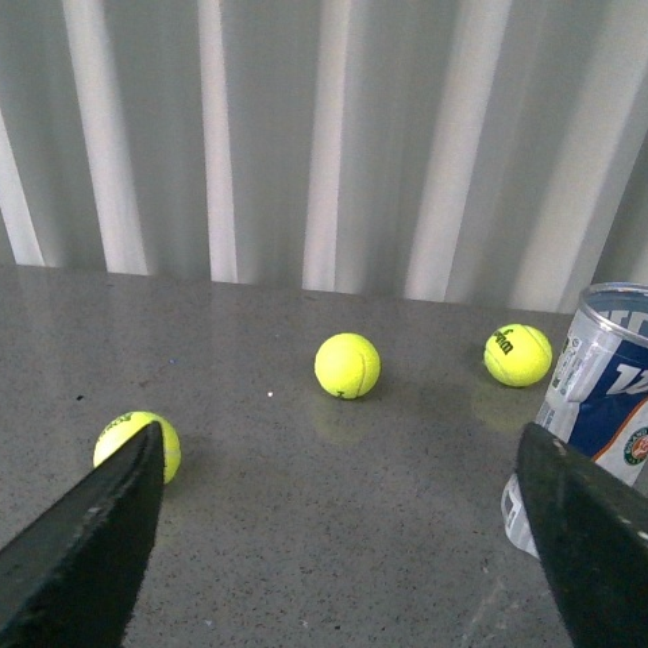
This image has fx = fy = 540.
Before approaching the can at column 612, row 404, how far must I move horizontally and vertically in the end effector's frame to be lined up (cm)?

Go 18.5 centimetres to the right and 12.7 centimetres down.

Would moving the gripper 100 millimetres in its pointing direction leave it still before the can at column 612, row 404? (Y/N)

Y

